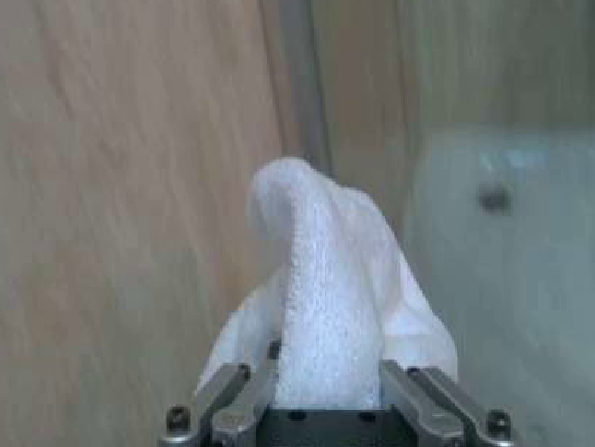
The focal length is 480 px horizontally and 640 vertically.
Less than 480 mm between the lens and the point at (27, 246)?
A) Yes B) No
A) Yes
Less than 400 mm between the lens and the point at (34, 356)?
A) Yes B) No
A) Yes
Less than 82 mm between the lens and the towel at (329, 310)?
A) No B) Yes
A) No
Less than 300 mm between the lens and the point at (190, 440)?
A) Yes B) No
A) Yes
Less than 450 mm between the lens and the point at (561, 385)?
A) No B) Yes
A) No
